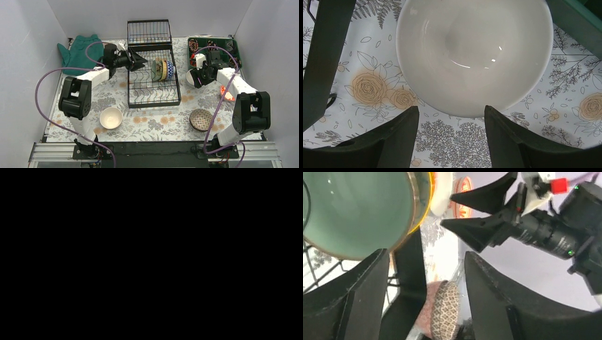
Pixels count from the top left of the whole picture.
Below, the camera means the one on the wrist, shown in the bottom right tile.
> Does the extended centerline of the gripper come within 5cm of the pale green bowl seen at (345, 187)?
No
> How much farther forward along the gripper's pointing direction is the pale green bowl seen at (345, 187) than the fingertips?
3in more.
